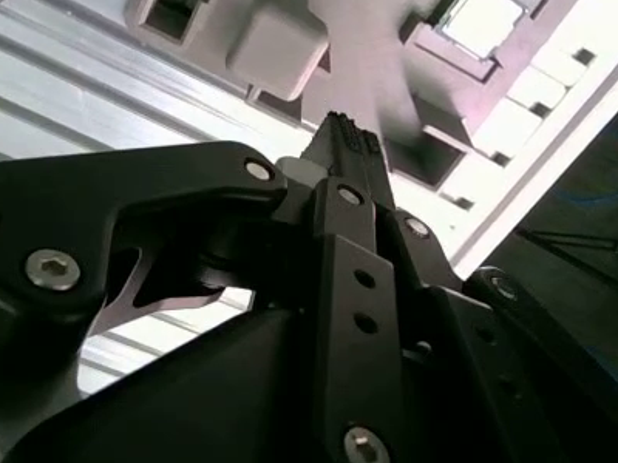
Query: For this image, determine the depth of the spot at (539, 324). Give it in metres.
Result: 0.116
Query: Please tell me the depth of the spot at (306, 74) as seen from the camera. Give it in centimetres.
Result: 21.4
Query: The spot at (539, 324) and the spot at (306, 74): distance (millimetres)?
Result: 130
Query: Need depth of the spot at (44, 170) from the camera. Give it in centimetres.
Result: 8.9
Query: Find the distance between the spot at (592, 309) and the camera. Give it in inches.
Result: 64.0
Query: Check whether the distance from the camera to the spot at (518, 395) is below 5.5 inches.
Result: Yep.
